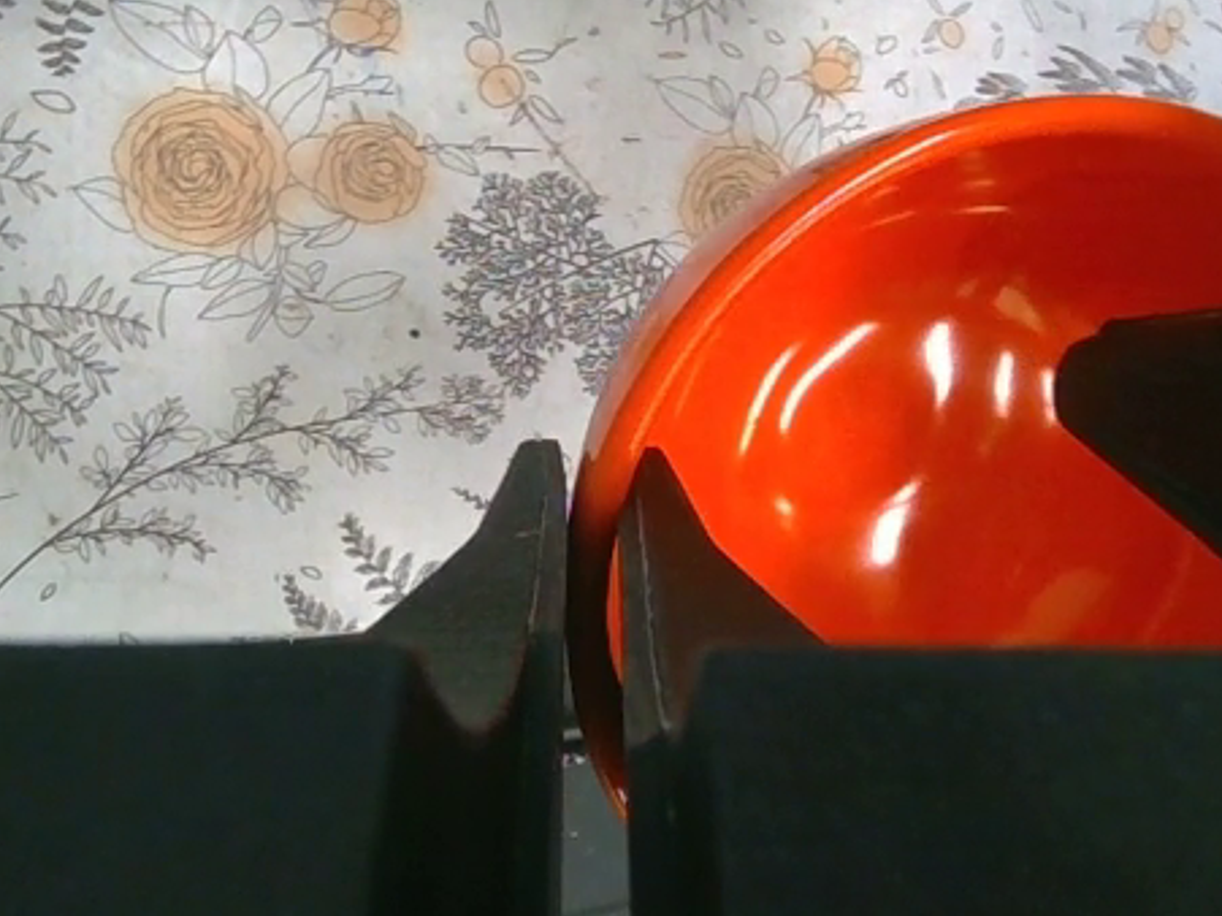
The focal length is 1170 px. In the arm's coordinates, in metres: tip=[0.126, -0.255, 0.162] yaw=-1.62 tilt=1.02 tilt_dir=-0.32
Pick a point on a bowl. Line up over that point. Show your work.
Bowl: at (860, 326)
Where the gripper would land: (372, 436)
Offset right in the picture ≈ 0.041 m
Offset up in the picture ≈ 0.018 m
Picture right, in the arm's axes = (cos(yaw), sin(yaw)) = (cos(-1.62), sin(-1.62)) = (-0.049, -0.999)
Picture up, in the arm's axes = (-sin(yaw), cos(yaw)) = (0.999, -0.049)
Move = offset right × picture right + offset up × picture up = 0.041 × (-0.049, -0.999) + 0.018 × (0.999, -0.049) = (0.016, -0.042) m
New position = tip + move = (0.126, -0.255) + (0.016, -0.042) = (0.142, -0.297) m
Distance to move = √(0.016² + (-0.042)²) = 0.045 m
Lined up to begin with (within 0.02 m)? 0.045 ≥ 0.02, so no
